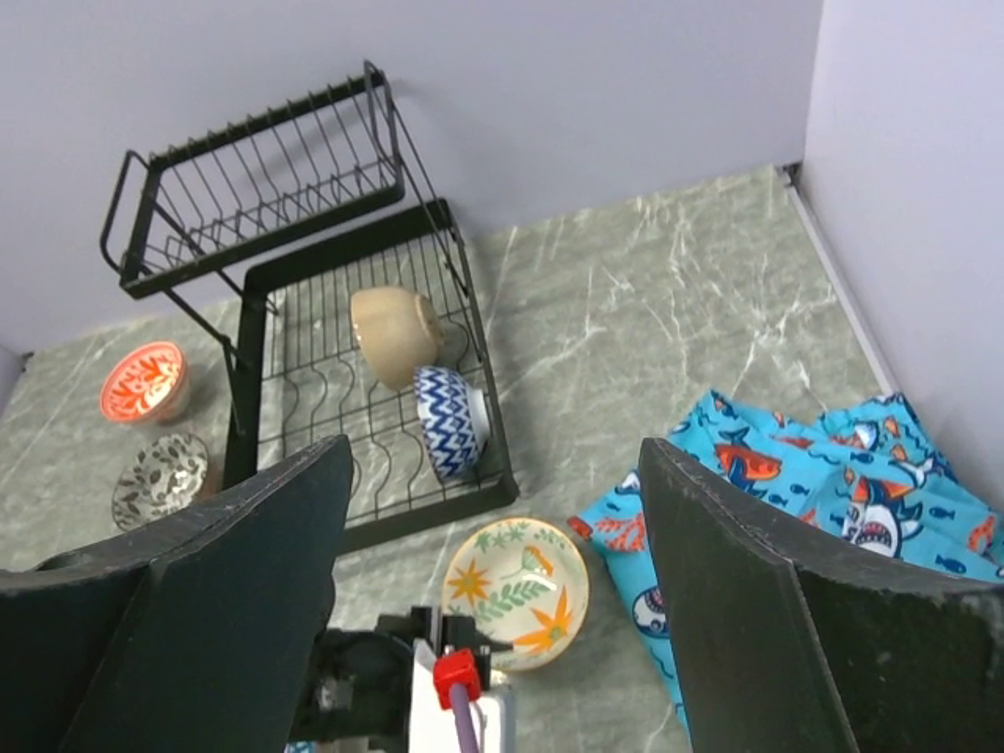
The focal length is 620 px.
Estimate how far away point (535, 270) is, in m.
0.757
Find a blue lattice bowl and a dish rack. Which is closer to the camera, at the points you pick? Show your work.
Blue lattice bowl: at (451, 407), depth ≈ 54.5 cm
Dish rack: at (330, 157), depth ≈ 71.1 cm
Depths: 54.5 < 71.1
Closer to the camera: blue lattice bowl
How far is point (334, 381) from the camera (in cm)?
74.0
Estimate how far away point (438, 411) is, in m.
0.539
